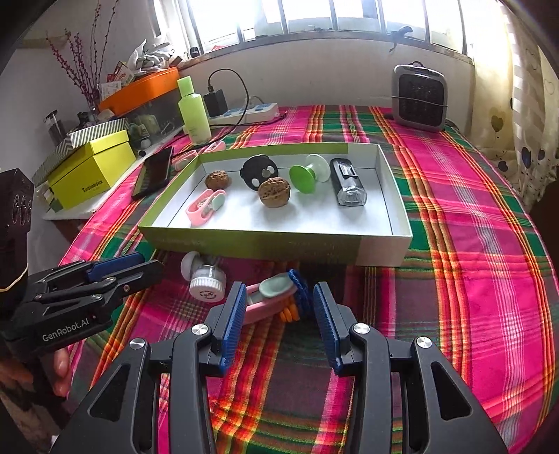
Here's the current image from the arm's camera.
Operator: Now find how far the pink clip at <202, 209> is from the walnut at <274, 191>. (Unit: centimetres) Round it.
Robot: 8
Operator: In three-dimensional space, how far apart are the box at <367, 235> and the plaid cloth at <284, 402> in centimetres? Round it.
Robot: 12
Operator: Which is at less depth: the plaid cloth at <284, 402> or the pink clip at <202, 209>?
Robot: plaid cloth
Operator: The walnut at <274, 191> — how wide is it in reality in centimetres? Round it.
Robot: 3
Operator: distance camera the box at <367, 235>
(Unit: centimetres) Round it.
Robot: 13
